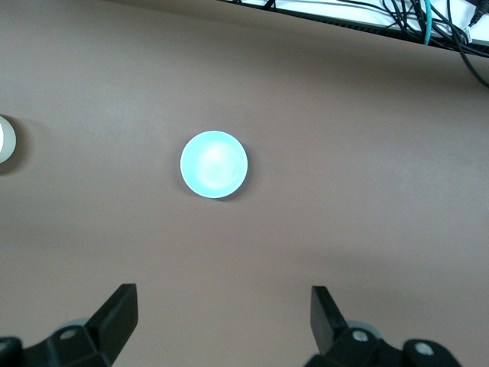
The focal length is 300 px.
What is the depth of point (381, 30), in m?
0.58
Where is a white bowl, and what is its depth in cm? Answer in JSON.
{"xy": [5, 141], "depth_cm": 54.0}
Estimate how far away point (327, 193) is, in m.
0.57
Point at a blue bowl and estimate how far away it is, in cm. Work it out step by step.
Position in the image: (213, 164)
Endpoints: (179, 164), (247, 164)
Size in pixels = 247 - 179 = 68 px
Physical size ≈ 12.4 cm
Depth = focal length × physical size / size in pixels = 300 × 12.4 / 68 = 54.7 cm
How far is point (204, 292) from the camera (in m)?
0.58
